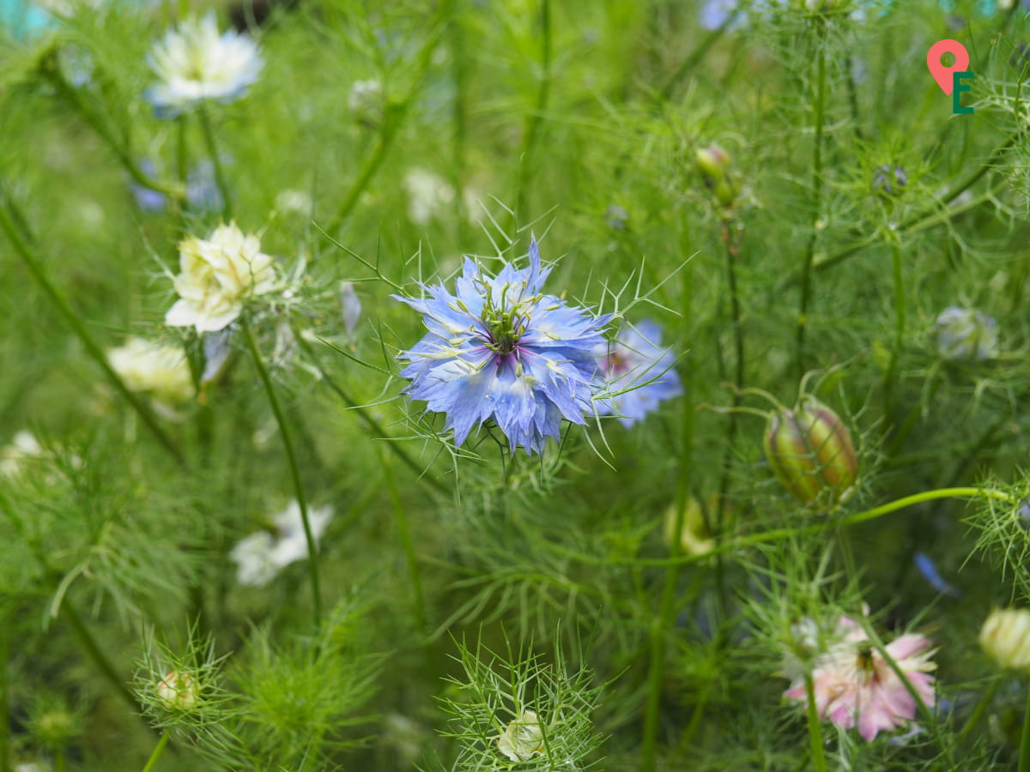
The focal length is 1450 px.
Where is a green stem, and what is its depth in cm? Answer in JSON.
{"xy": [790, 532], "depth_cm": 30.7}
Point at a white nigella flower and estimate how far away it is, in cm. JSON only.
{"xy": [200, 66], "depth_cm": 40.5}
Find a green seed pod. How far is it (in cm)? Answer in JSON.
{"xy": [812, 452], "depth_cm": 31.4}
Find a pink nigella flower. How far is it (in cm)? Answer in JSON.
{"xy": [869, 680], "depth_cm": 31.3}
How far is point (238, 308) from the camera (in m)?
0.316
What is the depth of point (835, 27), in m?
0.326
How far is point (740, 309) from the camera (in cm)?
37.4
